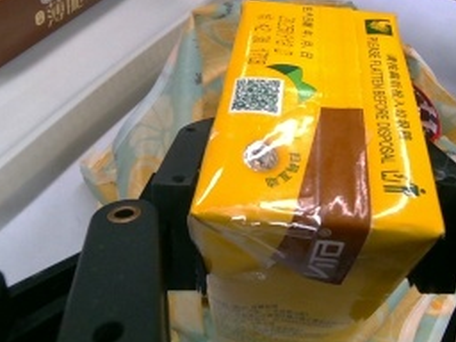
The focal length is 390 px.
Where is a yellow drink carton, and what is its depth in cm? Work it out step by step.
Location: (316, 171)
Endpoints: (200, 173), (434, 191)
Apparent span = √((434 - 200)² + (191 - 173)²) = 235 px
Physical span ≈ 4.2 cm
Depth = focal length · physical span / apparent span = 390 · 4.2 / 235 = 7.0 cm
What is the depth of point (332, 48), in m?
0.092
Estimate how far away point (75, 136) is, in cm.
26.1
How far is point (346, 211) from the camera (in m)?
0.066
